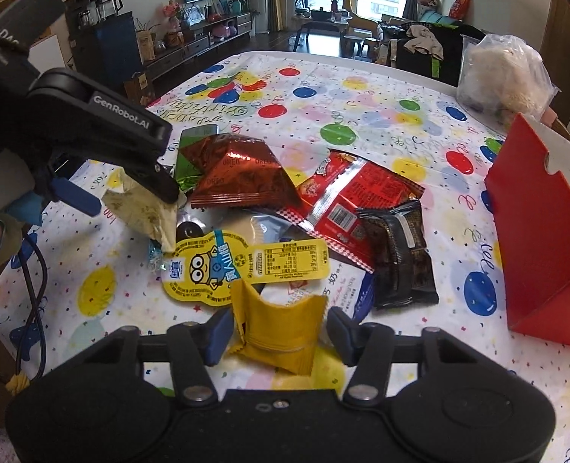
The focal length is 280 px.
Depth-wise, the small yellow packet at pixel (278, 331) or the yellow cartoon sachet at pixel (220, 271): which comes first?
the small yellow packet

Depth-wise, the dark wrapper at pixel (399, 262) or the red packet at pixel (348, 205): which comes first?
the dark wrapper

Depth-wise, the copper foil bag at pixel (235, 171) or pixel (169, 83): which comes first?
the copper foil bag at pixel (235, 171)

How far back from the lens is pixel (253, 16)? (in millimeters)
3434 mm

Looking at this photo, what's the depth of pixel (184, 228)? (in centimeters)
21.4 cm

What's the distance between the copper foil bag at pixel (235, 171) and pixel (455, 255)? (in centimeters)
19.8 cm

